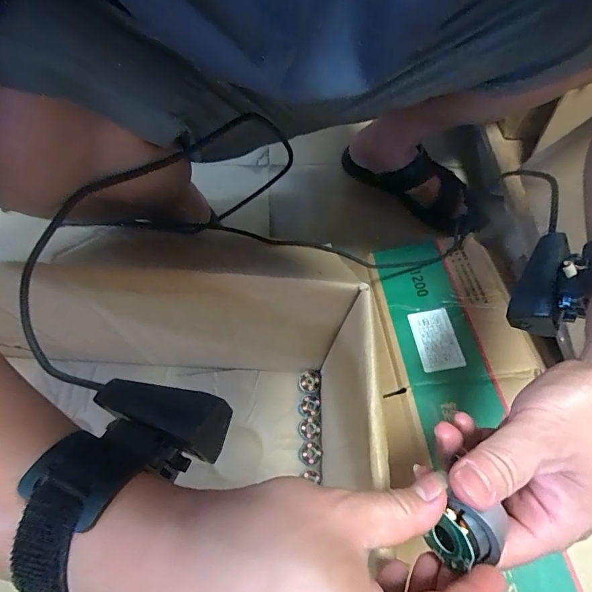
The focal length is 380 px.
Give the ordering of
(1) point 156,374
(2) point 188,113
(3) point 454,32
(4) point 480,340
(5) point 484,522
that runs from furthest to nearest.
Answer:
(1) point 156,374, (4) point 480,340, (3) point 454,32, (2) point 188,113, (5) point 484,522

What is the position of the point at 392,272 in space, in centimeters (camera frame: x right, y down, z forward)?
(14.1, -3.4, 55.4)

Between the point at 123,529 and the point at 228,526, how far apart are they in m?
0.039

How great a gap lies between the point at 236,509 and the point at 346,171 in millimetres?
677

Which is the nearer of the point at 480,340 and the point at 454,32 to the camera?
the point at 454,32

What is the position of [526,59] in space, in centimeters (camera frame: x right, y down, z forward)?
(21.7, -22.2, 35.6)

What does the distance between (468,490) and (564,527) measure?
55 mm

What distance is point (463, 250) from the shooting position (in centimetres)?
54.8

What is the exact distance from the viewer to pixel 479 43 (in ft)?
1.165

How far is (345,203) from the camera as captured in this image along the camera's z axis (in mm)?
716

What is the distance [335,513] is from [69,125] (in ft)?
0.779

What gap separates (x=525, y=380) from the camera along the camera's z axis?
1.442ft

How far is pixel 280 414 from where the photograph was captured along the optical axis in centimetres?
53.2

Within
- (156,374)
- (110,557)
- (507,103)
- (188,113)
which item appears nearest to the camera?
(110,557)

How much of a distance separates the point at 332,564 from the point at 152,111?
26.2 cm

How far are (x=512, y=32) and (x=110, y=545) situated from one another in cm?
46.3

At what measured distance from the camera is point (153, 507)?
14.9 centimetres

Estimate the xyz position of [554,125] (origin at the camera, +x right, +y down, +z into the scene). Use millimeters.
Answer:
(378, -249, 555)

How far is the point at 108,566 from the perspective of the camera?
140 mm

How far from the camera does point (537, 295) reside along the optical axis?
0.261 m

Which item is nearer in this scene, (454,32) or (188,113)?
(188,113)

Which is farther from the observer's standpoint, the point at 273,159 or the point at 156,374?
the point at 273,159

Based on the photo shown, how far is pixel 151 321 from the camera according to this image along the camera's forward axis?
1.303 feet
